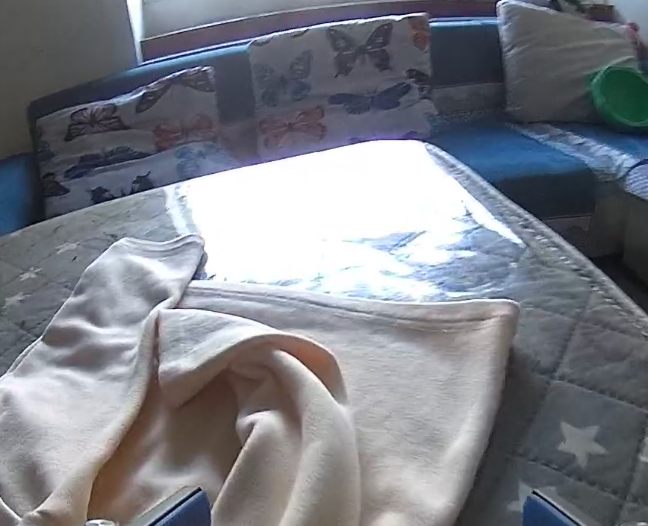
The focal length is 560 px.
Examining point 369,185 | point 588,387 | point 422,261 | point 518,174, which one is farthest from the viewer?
point 518,174

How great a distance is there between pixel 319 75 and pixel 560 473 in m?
1.702

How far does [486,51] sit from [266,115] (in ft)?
2.777

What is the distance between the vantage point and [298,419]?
0.671ft

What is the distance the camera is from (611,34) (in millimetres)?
1823

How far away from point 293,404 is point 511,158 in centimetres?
147.3

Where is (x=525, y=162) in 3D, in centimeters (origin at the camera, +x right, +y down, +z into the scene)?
(56.8, -30.4, 149.8)

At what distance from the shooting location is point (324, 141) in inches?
68.65

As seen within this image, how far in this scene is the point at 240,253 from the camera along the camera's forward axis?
0.407 m

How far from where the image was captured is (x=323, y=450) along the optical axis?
18.5cm

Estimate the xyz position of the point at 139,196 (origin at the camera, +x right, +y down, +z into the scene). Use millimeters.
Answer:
(-198, -76, 572)

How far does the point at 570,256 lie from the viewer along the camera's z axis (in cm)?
34.6

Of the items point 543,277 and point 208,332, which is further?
point 543,277

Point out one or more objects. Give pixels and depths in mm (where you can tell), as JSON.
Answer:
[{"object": "blue corner sofa", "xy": [546, 157], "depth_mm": 1514}, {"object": "round table", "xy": [628, 412], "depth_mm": 219}, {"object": "green bowl", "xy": [625, 96], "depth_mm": 1681}, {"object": "garment", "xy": [246, 412]}]

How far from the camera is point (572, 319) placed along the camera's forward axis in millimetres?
285

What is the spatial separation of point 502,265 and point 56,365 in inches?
11.17

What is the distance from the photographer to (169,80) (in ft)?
5.510

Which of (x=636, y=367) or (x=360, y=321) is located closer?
(x=636, y=367)
